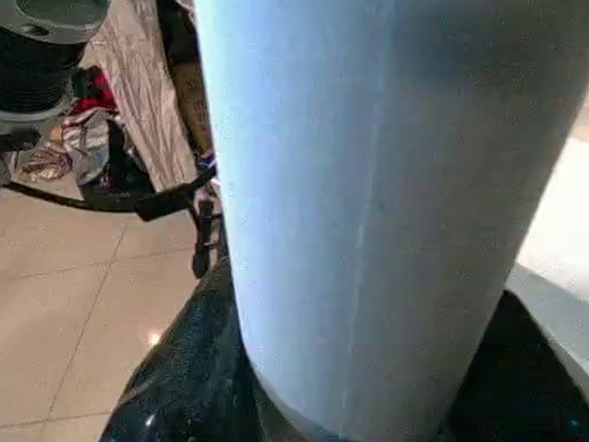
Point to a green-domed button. Not visible
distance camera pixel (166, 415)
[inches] About 2.4 inches
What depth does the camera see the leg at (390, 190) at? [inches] About 1.8 inches
